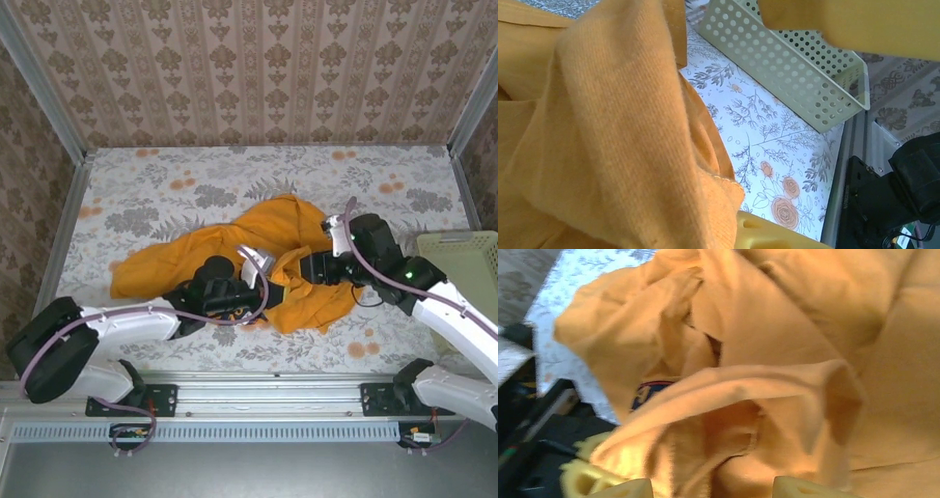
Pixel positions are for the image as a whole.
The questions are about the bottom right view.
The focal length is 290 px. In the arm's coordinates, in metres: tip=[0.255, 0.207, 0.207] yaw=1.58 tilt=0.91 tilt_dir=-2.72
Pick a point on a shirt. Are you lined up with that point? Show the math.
Shirt: pixel (766, 397)
Spot straight below the gripper: (809, 489)
Gap right in the picture ~ 0.013 m (as if seen from straight overhead; perspective puts the point's pixel left of the landing spot)
Gap up in the picture ~ 0.037 m
Picture right, in the arm's axes = (cos(yaw), sin(yaw)) = (cos(1.58), sin(1.58)) = (-0.009, 1.000)
Picture up, in the arm's axes = (-sin(yaw), cos(yaw)) = (-1.000, -0.009)
Move = gap right * picture right + gap up * picture up = 0.013 * (-0.009, 1.000) + 0.037 * (-1.000, -0.009) = (-0.037, 0.013) m
Goal = tip + move = (0.255, 0.207) + (-0.037, 0.013) = (0.218, 0.220) m
Length of the move = sqrt((-0.037)**2 + 0.013**2) = 0.039 m
Lined up (within 0.02 m)? 0.039 >= 0.02, so no
